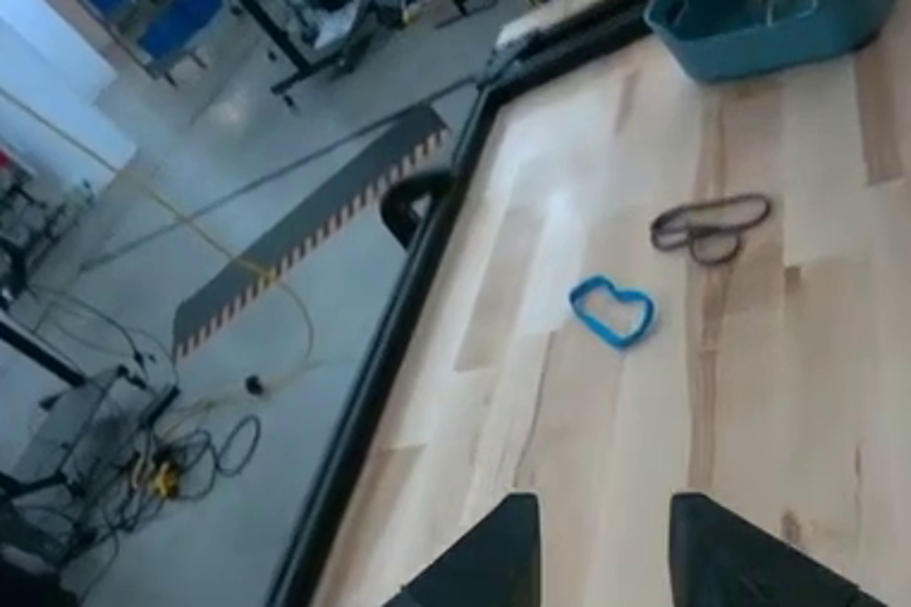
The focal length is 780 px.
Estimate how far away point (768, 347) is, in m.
0.377
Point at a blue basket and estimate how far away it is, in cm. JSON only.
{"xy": [811, 13], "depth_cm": 46.3}
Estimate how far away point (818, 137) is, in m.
0.452
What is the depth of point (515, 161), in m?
0.647
